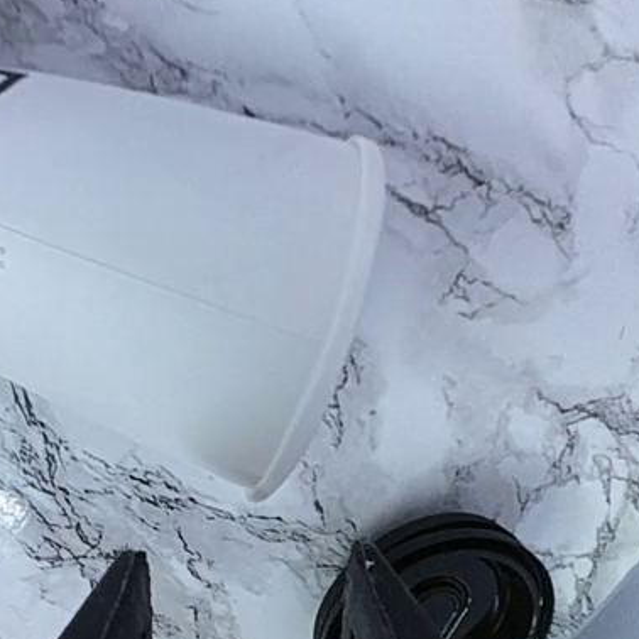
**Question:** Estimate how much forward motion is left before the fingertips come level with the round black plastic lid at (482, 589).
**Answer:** 59 mm

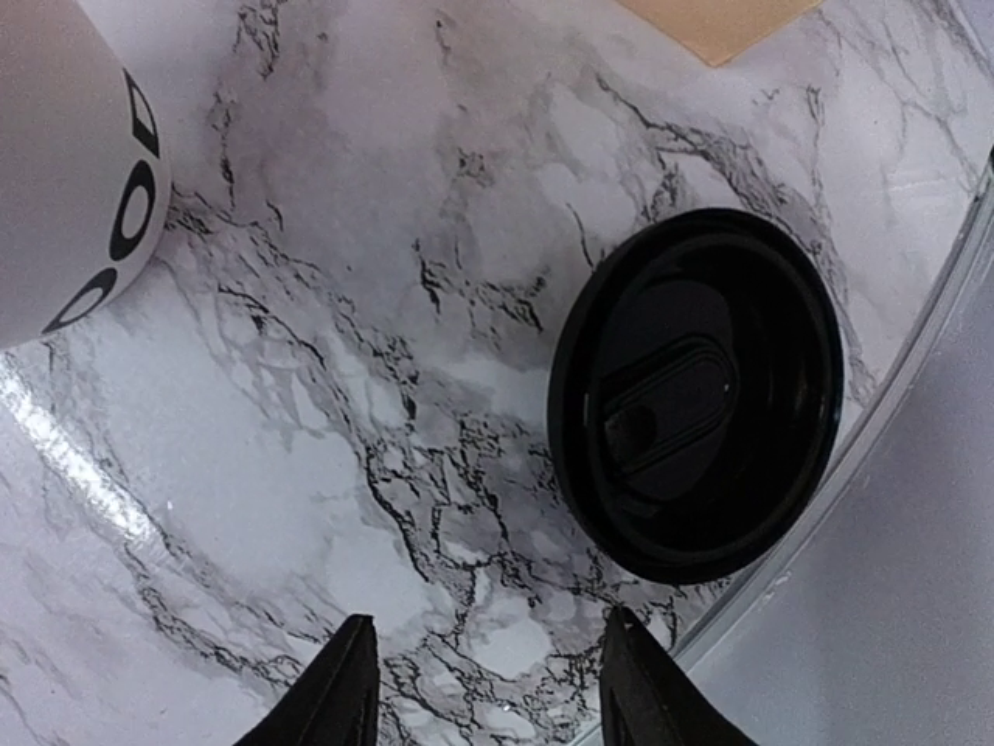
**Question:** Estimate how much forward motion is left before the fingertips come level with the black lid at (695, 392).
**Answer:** 55 mm

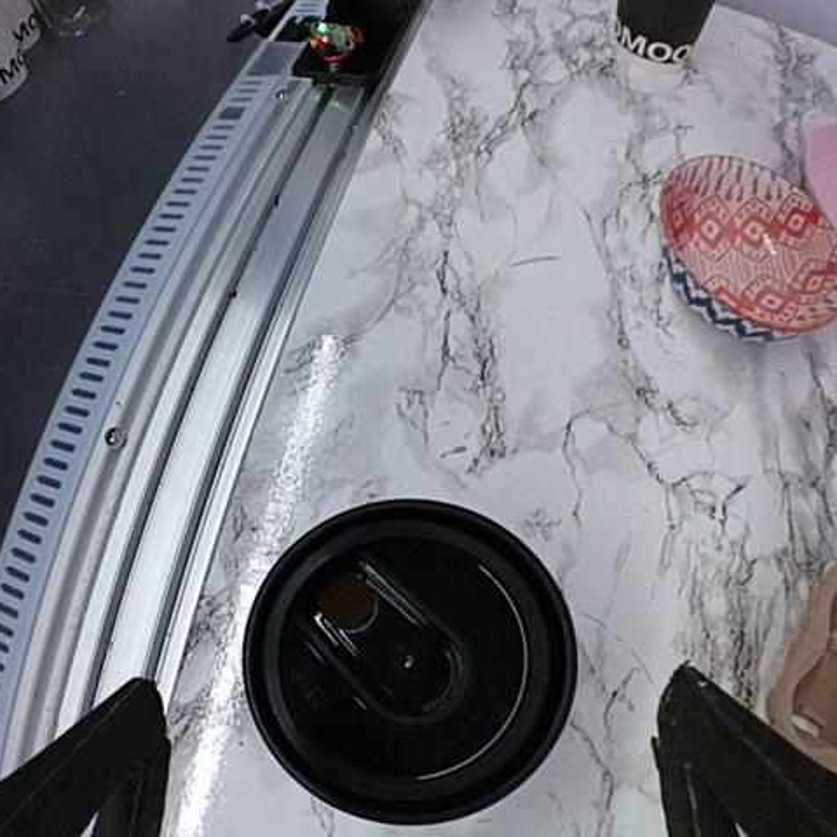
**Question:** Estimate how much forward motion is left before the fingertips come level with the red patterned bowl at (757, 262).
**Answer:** 258 mm

